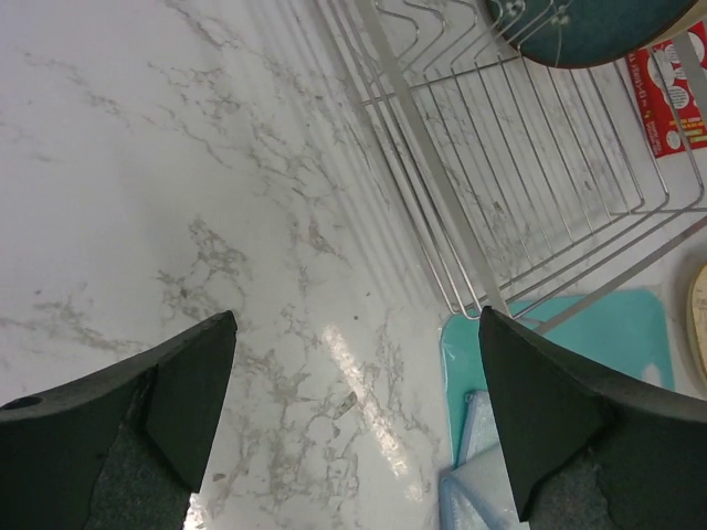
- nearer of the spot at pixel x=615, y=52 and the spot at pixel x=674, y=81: the spot at pixel x=615, y=52
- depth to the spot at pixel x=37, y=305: 281 mm
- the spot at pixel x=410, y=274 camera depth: 384 mm
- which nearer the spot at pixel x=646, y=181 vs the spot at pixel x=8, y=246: the spot at pixel x=8, y=246
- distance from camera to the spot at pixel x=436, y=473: 372 mm
